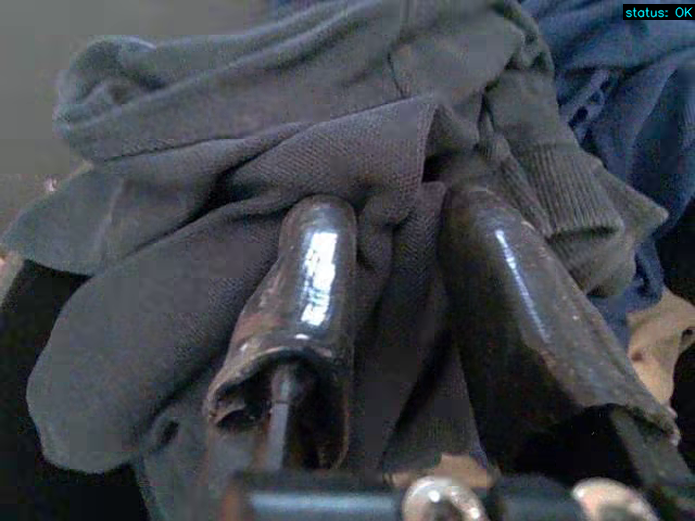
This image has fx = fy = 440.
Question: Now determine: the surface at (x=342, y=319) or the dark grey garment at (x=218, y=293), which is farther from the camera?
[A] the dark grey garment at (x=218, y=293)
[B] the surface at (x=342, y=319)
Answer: A

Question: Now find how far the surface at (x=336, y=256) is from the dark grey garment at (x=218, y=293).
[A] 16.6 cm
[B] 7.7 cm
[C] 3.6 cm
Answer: C

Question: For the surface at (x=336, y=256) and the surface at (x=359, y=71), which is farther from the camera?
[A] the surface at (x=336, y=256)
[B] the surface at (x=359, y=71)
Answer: B

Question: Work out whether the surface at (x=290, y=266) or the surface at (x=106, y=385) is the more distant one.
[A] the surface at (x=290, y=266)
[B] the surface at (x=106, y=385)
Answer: B

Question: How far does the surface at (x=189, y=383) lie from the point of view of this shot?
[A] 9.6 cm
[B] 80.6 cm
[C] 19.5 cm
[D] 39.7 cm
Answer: A

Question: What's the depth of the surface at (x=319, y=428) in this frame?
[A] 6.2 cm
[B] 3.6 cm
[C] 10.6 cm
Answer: A

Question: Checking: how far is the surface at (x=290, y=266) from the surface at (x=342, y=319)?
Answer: 1.2 cm.

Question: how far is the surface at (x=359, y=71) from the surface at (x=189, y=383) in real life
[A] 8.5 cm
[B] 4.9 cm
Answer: A

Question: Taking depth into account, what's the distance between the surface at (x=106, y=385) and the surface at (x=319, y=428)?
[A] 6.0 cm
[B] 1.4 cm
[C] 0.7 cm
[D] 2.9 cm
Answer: A

